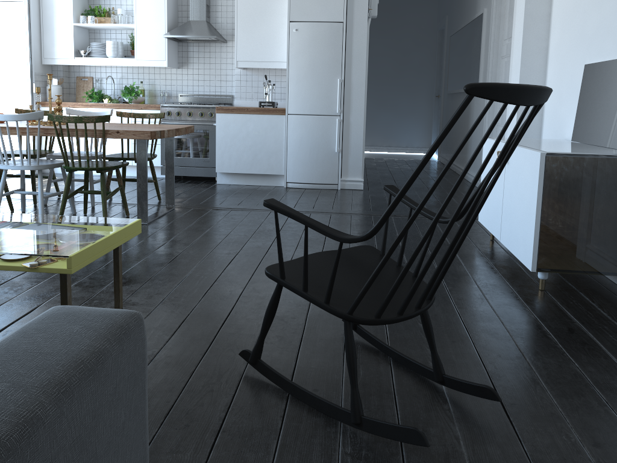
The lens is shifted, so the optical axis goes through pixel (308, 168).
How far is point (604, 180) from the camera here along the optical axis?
748 cm

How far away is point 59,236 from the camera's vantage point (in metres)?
5.87

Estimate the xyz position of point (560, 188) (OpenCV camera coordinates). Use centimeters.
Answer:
(335, 27, 706)

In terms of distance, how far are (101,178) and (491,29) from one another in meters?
4.36

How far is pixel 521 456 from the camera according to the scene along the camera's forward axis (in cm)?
145

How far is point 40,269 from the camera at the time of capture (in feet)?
6.06

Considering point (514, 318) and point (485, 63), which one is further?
point (485, 63)

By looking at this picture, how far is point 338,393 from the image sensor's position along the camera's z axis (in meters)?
1.74

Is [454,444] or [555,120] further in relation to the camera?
[555,120]

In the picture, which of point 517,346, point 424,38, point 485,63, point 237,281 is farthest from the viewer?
point 424,38

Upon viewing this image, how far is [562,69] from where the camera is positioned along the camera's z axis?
3857mm

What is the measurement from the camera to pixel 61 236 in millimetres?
5845

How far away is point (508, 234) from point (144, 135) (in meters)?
2.52

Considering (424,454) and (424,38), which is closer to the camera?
(424,454)

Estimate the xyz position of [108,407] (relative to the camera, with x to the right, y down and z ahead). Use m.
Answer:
(-0.38, 0.45, 1.01)

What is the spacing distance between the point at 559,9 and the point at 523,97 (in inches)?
125

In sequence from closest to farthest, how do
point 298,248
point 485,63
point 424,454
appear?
point 424,454, point 298,248, point 485,63

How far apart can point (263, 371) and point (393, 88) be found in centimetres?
914

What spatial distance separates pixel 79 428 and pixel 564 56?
12.8 feet

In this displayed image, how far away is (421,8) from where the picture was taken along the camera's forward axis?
1025cm

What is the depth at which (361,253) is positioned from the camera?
6.59 feet

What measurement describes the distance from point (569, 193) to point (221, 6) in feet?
17.0

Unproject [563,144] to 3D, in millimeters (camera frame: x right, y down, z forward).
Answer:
(1134, -106, 2358)
